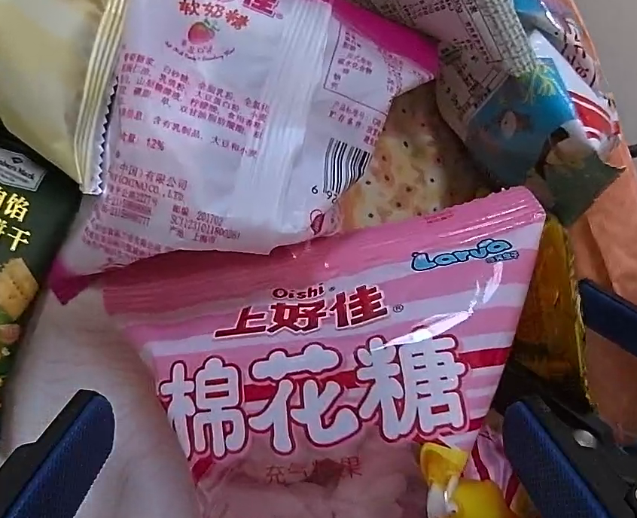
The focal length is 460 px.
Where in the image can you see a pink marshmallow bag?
(326, 392)

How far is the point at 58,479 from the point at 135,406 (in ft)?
0.17

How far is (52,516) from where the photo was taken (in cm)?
7.2

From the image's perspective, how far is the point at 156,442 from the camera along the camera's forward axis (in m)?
0.13

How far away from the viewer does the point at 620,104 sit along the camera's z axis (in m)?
0.63

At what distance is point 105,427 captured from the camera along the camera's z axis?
0.334 feet

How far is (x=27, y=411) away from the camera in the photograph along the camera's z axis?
0.11 m

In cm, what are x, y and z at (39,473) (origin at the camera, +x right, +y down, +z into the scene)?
(-5.5, 4.2, 7.2)

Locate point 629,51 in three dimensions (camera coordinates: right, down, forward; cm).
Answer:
(52.3, -35.0, 59.5)

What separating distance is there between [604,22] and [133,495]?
2.976 ft

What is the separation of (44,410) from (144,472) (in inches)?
1.43

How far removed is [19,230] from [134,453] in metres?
0.07

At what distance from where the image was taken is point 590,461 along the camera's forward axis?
8.3 cm

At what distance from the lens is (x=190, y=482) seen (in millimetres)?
131

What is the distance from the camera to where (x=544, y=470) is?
0.09 meters

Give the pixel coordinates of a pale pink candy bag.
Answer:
[236,106]
